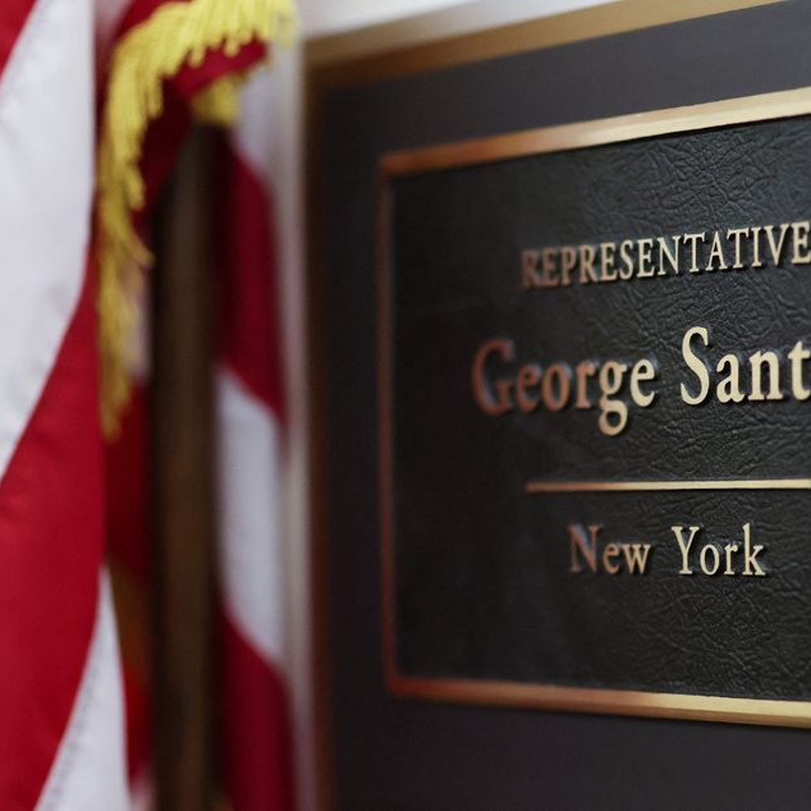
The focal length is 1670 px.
What is the Euclidean distance between the brass letter seen at (484, 380) and the office nameplate sign seen at (727, 409) (mm)? Approximately 94 millimeters.
Can you measure the point at (365, 385) to the gold divider line seen at (669, 486) (mm)? Approximately 133 millimeters.
I'd like the distance from the camera to the office nameplate sign seen at (727, 409). Report lengths in mm. Approximately 561 millimeters.
Estimate depth: the brass letter seen at (484, 380). Report lengths in mm. Approximately 604 millimeters.
Give the depth of the gold divider line seen at (669, 486) relative to the camera. Report lengths in mm. Approximately 569 millimeters.
From the camera, how far is the point at (372, 51) (mm)? Approximately 636 millimeters.
How much distance separates the camera from the point at (44, 544) (mm)? Approximately 562 millimeters.
